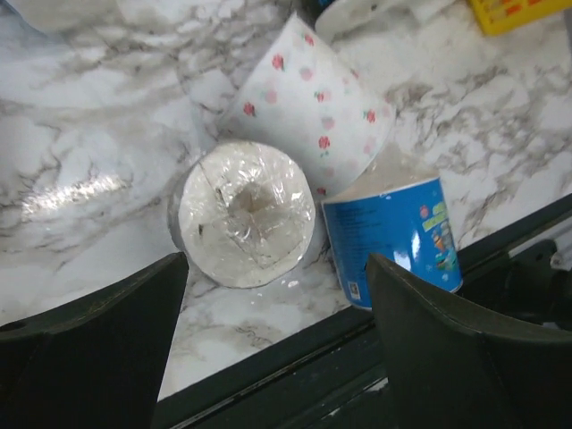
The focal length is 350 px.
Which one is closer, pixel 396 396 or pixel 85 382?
pixel 85 382

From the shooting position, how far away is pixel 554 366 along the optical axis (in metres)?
0.047

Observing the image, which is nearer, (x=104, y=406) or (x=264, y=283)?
(x=104, y=406)

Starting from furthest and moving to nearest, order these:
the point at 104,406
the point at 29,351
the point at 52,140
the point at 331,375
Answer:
the point at 331,375 → the point at 52,140 → the point at 104,406 → the point at 29,351

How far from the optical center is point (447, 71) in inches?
17.40

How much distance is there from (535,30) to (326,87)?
451 millimetres

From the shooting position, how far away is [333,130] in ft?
0.871

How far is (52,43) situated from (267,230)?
237 mm

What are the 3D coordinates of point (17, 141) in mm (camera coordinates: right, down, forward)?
(-214, -61, 273)

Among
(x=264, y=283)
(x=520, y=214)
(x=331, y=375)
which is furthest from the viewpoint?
(x=520, y=214)

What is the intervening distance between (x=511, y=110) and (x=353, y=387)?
429 mm

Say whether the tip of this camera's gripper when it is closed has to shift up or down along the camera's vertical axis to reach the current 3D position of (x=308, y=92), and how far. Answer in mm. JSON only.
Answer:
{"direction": "up", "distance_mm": 111}

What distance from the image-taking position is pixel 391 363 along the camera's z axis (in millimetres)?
115

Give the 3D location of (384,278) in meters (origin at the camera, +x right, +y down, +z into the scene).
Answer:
(0.033, 0.021, 0.121)

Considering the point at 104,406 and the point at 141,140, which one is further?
the point at 141,140

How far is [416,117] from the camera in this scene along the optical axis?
1.387ft

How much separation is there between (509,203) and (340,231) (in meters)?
0.317

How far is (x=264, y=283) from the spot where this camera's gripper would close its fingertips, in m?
0.097

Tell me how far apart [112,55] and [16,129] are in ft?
0.318

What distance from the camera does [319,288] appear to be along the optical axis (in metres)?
0.374

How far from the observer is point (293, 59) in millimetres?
250

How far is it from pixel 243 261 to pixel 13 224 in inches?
7.56

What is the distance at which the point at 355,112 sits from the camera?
0.884 feet

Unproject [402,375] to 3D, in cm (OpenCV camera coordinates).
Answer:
(3.4, 4.7, 10.3)

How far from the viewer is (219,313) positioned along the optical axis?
0.334 metres

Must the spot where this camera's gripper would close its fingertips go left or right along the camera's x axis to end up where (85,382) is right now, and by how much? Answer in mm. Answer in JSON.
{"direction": "left", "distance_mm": 39}

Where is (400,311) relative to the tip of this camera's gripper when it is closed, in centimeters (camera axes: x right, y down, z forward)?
(4.0, 0.9, -4.5)
